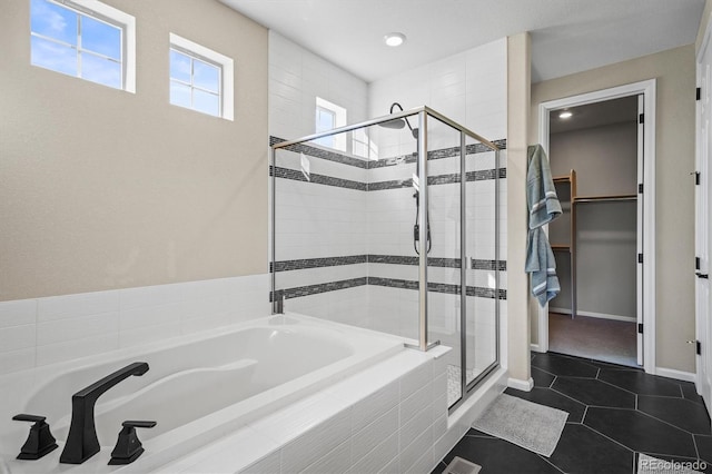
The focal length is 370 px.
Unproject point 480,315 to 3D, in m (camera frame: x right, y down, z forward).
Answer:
(0.92, 0.58, 2.73)

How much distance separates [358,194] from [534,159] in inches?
52.4

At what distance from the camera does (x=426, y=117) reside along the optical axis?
6.65 ft

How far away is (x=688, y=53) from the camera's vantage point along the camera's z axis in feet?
9.42

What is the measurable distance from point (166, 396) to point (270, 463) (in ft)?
3.37

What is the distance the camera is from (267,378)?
7.06 feet

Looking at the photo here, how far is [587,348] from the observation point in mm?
3600

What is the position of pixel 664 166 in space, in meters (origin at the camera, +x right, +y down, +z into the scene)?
(2.47, -0.56, 2.93)

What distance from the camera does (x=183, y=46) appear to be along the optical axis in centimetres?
223

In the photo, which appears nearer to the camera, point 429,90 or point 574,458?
point 574,458

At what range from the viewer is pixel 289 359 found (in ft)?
7.23

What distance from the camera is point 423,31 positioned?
2705mm

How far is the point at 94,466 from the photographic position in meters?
0.95

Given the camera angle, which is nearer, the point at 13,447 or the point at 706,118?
the point at 13,447

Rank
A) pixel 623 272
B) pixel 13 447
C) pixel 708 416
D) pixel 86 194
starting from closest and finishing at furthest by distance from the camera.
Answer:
1. pixel 13 447
2. pixel 86 194
3. pixel 708 416
4. pixel 623 272

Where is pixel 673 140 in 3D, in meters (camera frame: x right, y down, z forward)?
(2.52, -0.76, 2.90)

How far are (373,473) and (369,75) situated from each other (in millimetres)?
3173

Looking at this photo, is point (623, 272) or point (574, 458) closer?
point (574, 458)

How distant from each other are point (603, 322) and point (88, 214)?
5.38m

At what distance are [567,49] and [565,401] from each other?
2.69 m

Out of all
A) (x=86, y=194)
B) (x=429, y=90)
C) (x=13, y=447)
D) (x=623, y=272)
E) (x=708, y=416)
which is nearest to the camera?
(x=13, y=447)

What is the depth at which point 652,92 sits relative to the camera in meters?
2.99

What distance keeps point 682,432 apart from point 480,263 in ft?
4.85
